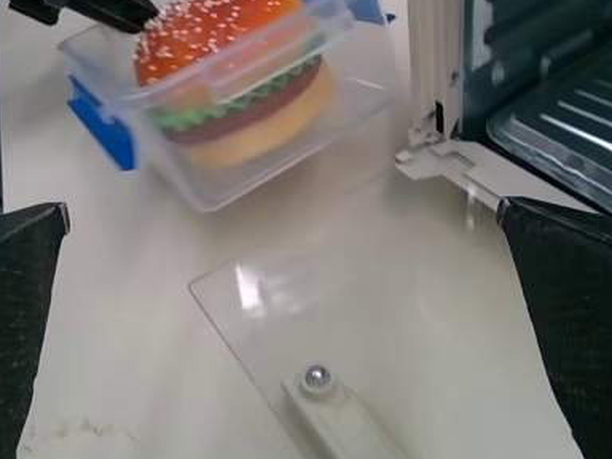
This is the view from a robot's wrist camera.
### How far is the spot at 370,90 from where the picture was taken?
325 mm

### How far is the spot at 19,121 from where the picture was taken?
457 mm

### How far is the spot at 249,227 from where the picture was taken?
337 mm

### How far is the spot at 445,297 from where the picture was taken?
285 mm

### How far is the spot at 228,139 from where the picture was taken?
276 mm

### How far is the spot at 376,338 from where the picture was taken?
275 mm

